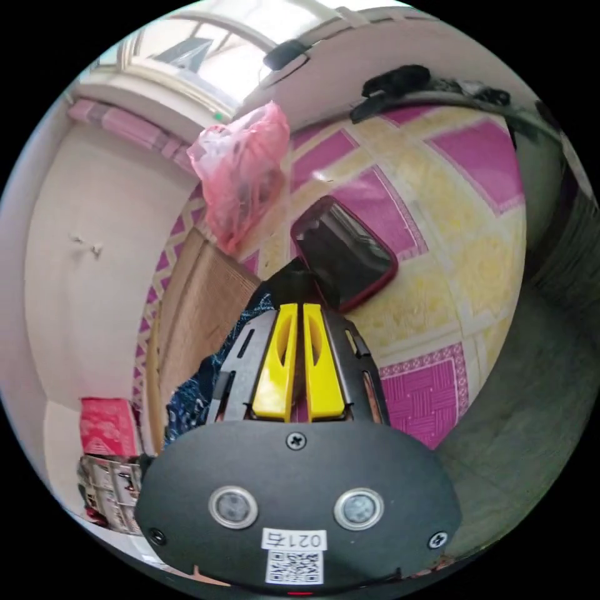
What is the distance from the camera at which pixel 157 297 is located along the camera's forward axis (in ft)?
6.441

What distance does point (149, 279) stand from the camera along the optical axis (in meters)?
1.839
